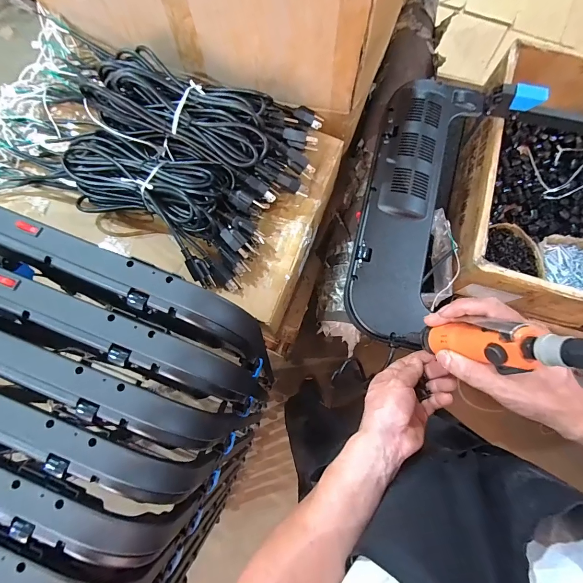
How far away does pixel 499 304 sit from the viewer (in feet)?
1.055

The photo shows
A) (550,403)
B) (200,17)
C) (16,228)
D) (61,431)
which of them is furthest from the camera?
(200,17)

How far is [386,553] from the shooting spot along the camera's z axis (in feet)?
0.902

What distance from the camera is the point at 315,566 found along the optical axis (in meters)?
0.333

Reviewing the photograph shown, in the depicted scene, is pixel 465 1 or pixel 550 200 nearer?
pixel 550 200

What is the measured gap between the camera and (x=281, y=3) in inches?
15.86

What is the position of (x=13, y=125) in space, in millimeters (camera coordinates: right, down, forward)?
(-469, -280, 554)

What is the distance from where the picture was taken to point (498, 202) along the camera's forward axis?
777 millimetres

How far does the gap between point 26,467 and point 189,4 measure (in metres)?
0.599

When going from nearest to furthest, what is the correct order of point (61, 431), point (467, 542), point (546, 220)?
point (467, 542) < point (61, 431) < point (546, 220)

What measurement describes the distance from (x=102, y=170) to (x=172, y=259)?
183 mm

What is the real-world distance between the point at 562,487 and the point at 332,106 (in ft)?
1.778

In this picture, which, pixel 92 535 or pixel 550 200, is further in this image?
pixel 550 200

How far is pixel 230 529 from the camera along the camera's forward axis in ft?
3.999

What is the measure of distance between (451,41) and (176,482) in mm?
2043

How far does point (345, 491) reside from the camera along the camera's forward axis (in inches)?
14.51

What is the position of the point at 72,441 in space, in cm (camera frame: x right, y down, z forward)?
(-22.7, 15.6, 34.0)

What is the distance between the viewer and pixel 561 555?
24.1 cm

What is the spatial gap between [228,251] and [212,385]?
0.638ft

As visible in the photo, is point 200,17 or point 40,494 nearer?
point 40,494

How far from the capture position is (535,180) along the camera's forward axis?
0.788 meters

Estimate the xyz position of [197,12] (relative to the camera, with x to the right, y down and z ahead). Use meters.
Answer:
(-0.129, -0.384, 0.452)

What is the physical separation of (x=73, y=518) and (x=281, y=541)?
0.210m
